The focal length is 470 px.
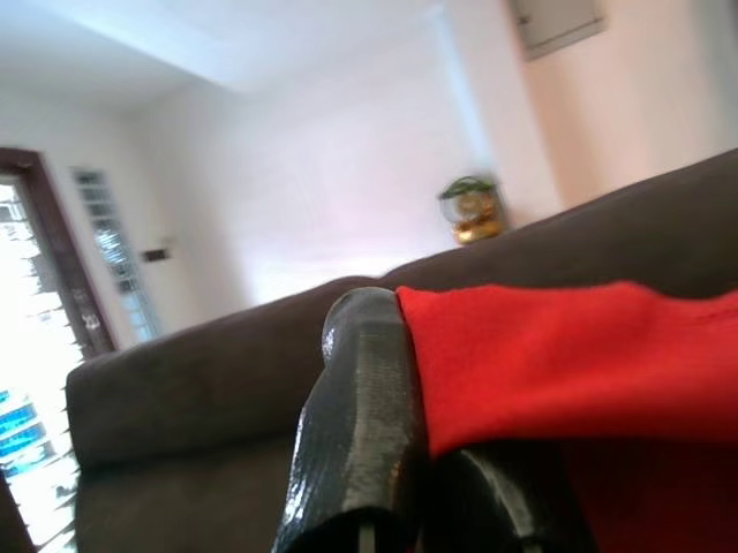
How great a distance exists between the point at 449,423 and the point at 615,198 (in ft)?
2.239

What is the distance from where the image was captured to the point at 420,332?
0.222ft

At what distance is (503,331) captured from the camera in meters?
0.067

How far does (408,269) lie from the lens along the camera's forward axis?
727 mm

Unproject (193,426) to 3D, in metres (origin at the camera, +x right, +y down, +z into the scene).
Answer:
(-0.305, 0.255, 0.793)

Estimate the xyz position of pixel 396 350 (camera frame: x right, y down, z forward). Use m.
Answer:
(0.003, 0.010, 0.062)

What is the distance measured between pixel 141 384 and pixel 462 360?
2.905ft

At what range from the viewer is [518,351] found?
0.064m

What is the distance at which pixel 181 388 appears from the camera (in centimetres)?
79.5

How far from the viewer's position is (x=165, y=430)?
805 mm

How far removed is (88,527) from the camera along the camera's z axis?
2.690ft

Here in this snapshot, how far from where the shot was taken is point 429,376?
62 millimetres

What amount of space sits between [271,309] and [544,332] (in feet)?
2.505

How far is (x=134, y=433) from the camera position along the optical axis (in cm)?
82.1

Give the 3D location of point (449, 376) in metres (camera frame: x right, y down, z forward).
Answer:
(0.010, 0.013, 0.061)
